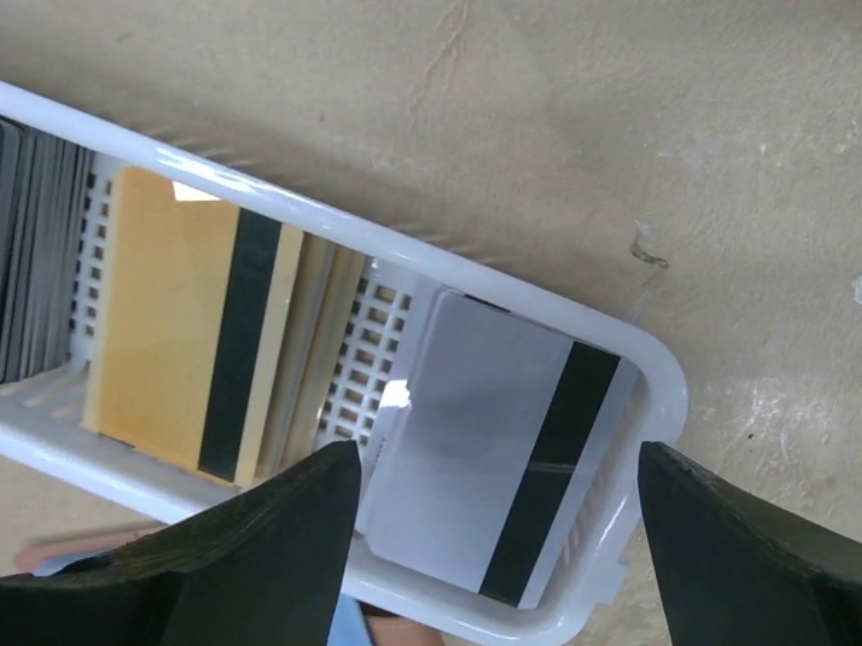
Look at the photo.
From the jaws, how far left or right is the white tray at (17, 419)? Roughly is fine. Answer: left: 15 cm
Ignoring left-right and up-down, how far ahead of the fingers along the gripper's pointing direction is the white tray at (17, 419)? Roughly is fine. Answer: about 3 cm
